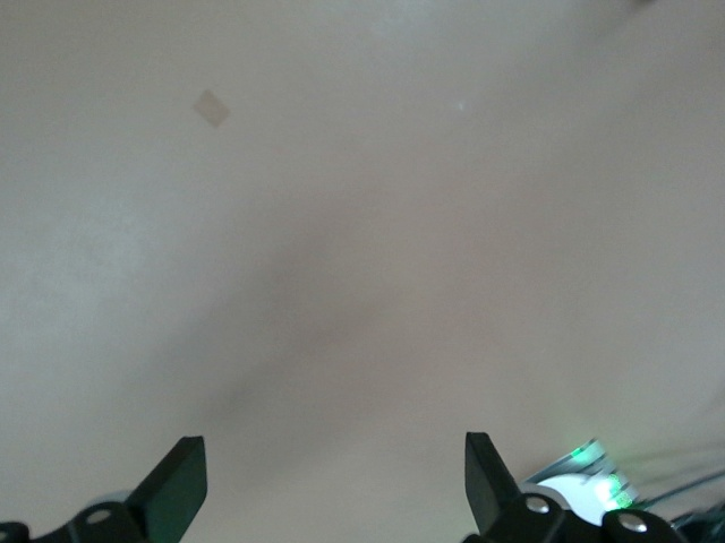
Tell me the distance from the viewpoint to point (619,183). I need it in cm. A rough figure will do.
48
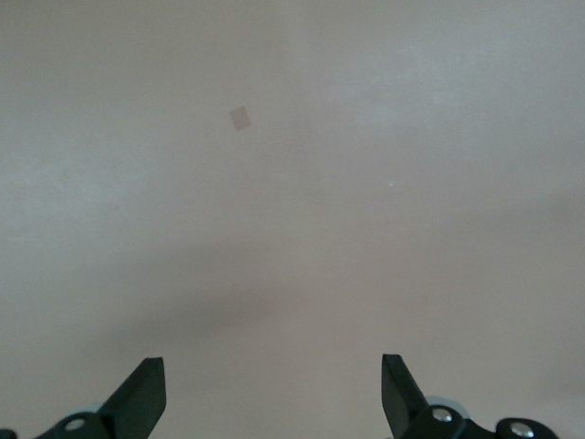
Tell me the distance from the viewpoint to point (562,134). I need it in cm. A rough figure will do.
54
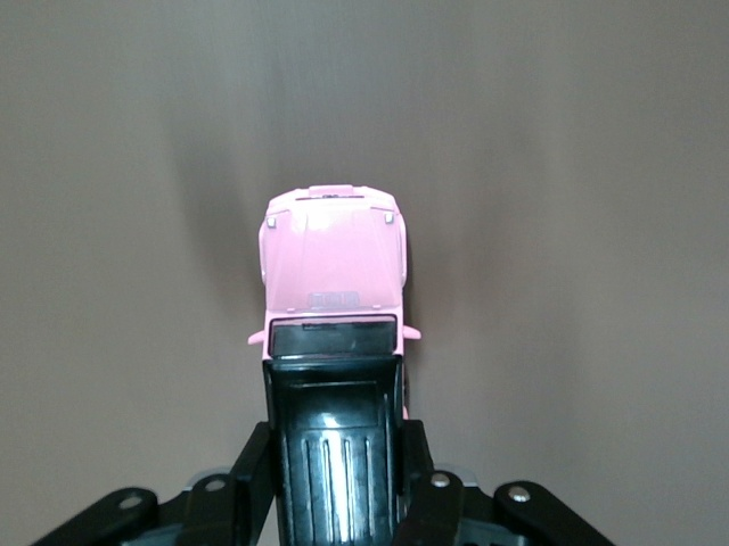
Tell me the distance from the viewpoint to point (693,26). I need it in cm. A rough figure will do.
16
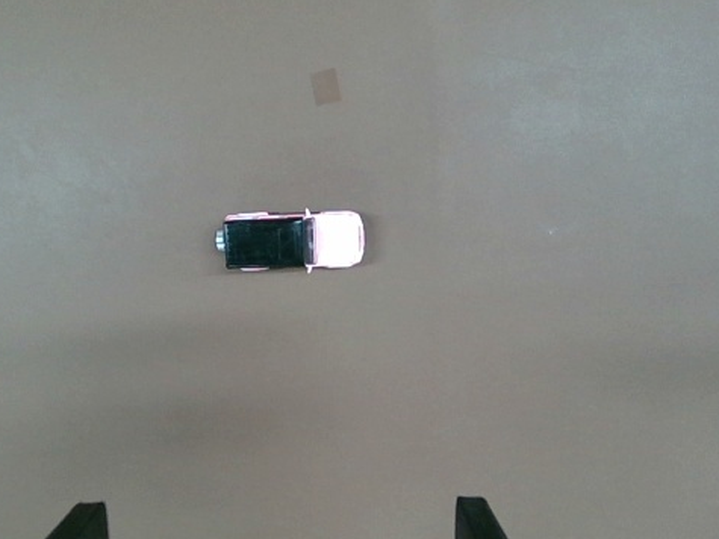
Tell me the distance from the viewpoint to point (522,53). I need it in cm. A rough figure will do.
53
